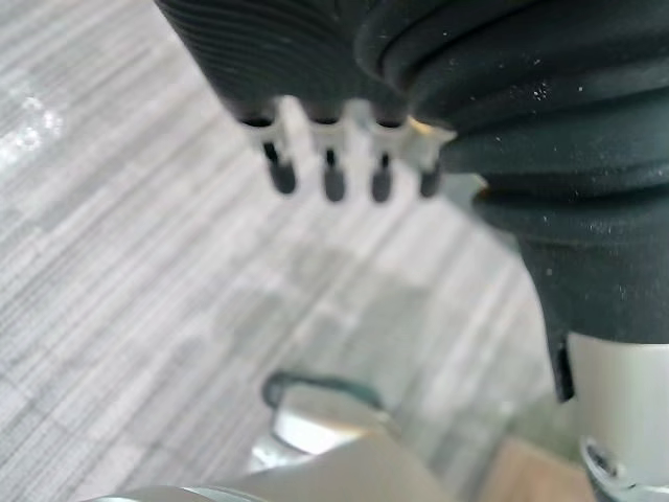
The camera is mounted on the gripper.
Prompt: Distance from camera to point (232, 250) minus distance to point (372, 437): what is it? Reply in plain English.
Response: With point (372, 437) set to zero depth, point (232, 250) sits at 32.0cm.

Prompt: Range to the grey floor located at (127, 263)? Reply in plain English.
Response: The distance between the lens and the grey floor located at (127, 263) is 47.7cm.

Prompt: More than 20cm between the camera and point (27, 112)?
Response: Yes

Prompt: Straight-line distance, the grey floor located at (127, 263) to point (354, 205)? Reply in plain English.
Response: The 3D distance between the grey floor located at (127, 263) and point (354, 205) comes to 37.3cm.

